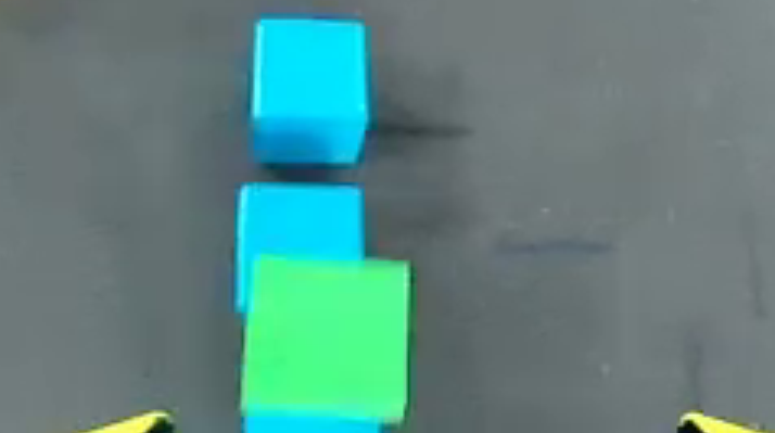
Query: Viewed upside down, would the green cube seen at (324, 353) look lower in the photo than the blue cube seen at (310, 96)?
Result: No
Query: Pushing a blind up over this picture from the bottom, which disappears first: the green cube seen at (324, 353) or the blue cube seen at (310, 96)?
Result: The green cube
